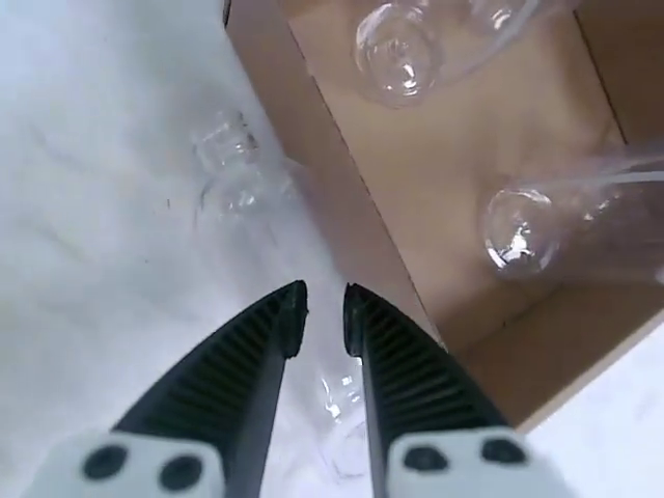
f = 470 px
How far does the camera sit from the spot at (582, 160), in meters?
It's 0.225 m away.
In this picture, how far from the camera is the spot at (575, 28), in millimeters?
The spot at (575, 28) sits about 230 mm away.
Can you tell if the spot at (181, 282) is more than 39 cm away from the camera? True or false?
False
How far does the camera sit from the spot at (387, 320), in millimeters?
Its depth is about 122 mm.
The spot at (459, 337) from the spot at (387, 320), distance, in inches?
Around 3.4 in, point to point.
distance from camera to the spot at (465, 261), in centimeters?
Around 20.0 cm.
